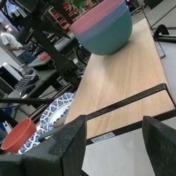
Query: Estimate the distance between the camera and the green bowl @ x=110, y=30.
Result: Approx. 436 mm.
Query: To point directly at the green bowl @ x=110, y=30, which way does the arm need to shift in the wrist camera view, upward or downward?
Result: Up.
